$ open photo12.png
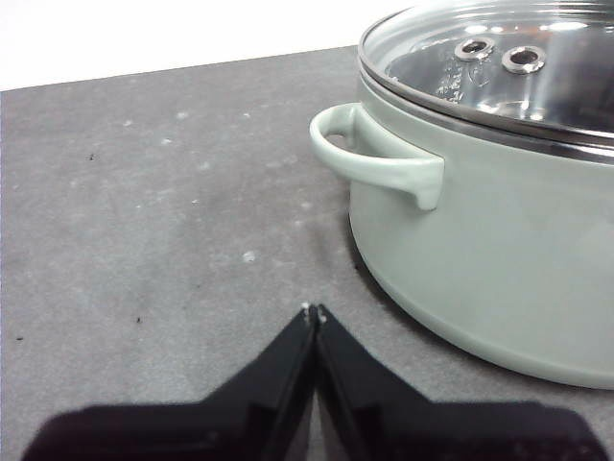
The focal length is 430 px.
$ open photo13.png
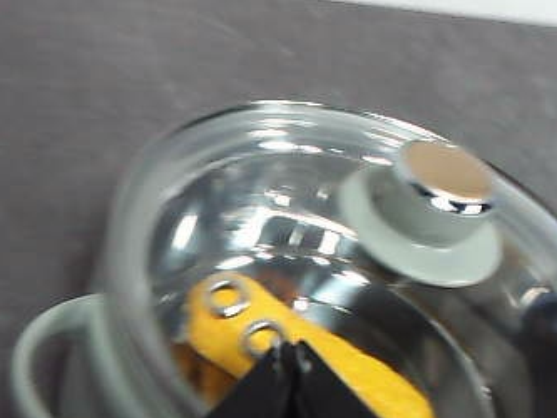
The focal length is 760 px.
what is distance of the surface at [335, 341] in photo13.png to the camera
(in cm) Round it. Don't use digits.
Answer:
Thirty-four centimetres
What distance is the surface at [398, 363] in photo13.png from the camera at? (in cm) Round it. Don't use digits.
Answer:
Thirty-eight centimetres
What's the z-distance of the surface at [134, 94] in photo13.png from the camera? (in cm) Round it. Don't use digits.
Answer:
Sixty-two centimetres
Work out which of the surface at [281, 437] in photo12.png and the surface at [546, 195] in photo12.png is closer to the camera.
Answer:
The surface at [281, 437] in photo12.png
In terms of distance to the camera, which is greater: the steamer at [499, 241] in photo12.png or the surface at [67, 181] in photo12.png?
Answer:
The surface at [67, 181] in photo12.png
